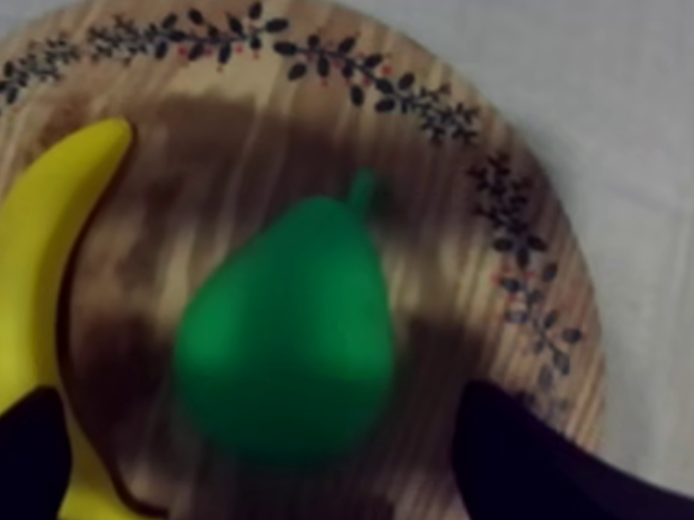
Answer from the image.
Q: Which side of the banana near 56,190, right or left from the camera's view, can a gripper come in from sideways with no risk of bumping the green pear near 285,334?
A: left
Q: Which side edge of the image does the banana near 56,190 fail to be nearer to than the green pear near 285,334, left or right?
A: right
